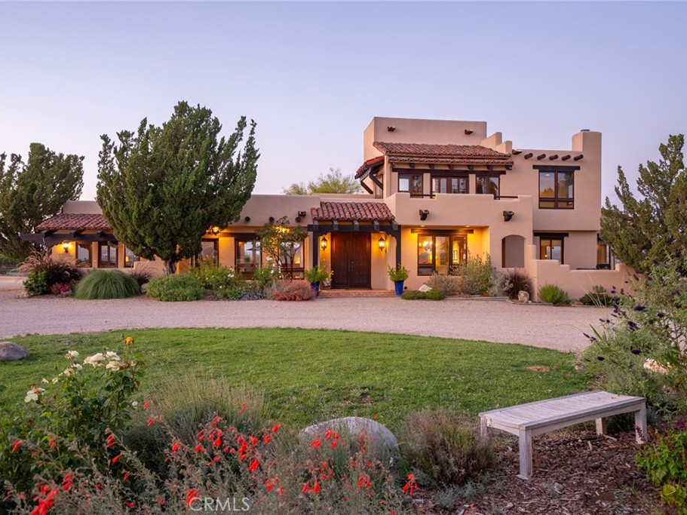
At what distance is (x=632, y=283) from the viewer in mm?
5954

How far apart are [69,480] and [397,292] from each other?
1796 cm

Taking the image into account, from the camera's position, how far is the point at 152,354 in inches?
311

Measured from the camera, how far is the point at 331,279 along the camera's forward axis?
2206cm

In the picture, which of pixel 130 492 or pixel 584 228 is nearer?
pixel 130 492

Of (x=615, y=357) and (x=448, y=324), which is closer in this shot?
(x=615, y=357)

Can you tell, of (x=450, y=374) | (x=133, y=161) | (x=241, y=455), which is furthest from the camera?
(x=133, y=161)

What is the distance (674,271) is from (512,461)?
218cm

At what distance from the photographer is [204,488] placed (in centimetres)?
271

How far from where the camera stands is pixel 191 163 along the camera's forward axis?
19.9 metres

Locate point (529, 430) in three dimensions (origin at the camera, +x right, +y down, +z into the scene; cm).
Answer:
(136, 126, 368)

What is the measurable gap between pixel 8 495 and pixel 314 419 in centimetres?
263

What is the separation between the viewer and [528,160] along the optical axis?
23604 millimetres

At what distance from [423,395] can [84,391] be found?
356 cm

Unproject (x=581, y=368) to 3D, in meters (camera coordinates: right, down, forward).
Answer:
(3.29, 1.54, 6.98)

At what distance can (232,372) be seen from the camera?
6.72m

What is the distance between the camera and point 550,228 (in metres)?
23.6

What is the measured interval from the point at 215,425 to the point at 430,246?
19224 mm

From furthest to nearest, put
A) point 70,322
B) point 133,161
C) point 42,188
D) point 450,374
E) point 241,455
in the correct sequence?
point 42,188 → point 133,161 → point 70,322 → point 450,374 → point 241,455

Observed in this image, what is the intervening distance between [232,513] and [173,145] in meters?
20.1

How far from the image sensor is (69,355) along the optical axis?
334cm

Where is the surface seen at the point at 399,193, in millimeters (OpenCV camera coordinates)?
(2286, -2621, 20781)

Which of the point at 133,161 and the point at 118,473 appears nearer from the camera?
the point at 118,473
